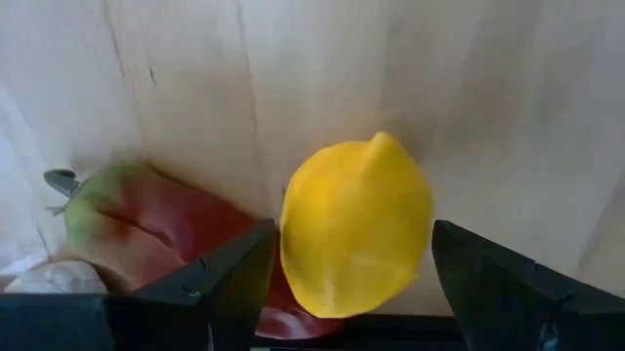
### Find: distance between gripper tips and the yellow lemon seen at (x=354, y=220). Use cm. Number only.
2.1

